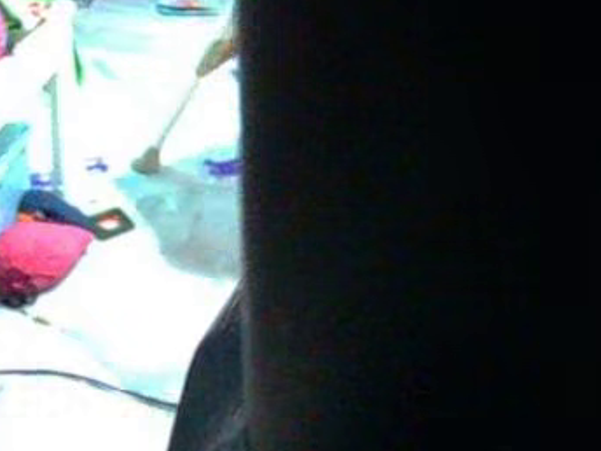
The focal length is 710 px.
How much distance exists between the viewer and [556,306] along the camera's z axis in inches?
2.43

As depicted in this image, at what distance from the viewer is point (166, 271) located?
1244 millimetres

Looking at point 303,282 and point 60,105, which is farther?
point 60,105

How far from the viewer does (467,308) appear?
6.3 centimetres

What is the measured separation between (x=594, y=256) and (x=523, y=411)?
0.056 feet

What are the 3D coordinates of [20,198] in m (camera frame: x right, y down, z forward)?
(-0.490, -0.050, 1.264)

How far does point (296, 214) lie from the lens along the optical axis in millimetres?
63

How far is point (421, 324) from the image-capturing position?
2.57 inches

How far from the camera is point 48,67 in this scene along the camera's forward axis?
3.623ft

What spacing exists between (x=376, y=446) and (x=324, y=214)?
0.084ft

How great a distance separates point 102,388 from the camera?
1042 mm

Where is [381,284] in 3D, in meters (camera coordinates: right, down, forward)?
(0.007, 0.005, 0.065)

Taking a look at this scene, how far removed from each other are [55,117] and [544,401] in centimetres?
124.0

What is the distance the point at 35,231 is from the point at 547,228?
1.221 m

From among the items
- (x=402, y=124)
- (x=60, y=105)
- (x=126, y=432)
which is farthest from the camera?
(x=60, y=105)

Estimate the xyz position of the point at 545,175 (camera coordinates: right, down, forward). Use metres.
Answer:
(0.020, -0.004, 0.057)

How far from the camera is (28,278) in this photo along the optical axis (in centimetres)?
113.9

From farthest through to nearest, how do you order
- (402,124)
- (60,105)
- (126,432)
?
1. (60,105)
2. (126,432)
3. (402,124)

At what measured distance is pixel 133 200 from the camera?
140.0 cm

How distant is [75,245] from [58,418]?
0.321 m

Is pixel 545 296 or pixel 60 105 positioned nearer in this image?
pixel 545 296

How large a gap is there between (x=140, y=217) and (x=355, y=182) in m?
1.331
